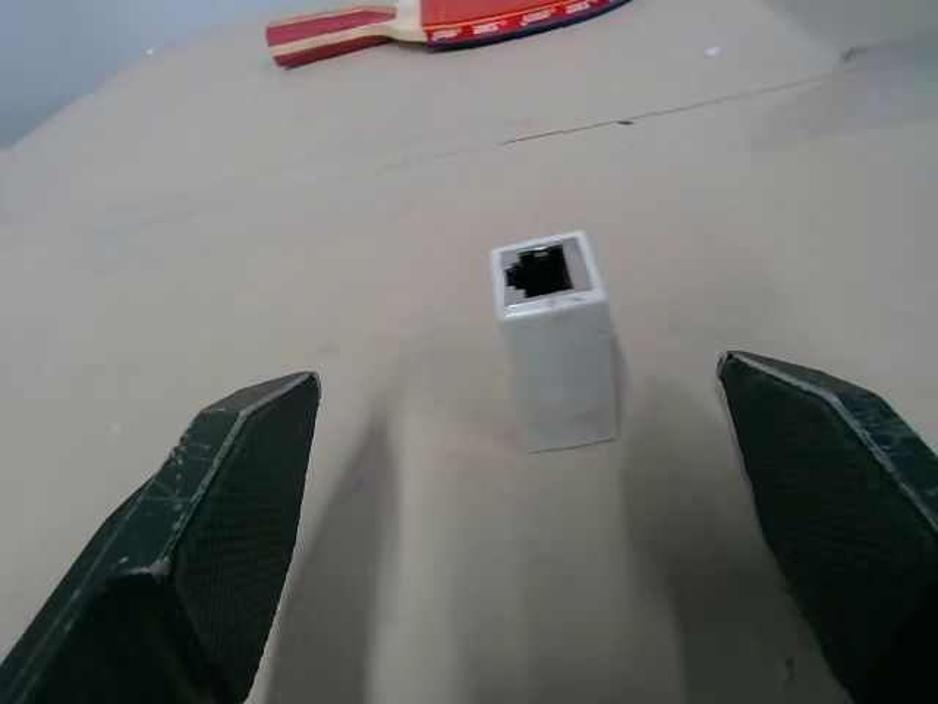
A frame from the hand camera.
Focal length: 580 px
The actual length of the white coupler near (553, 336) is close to thirty-nine millimetres.
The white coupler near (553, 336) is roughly seventeen millimetres across.
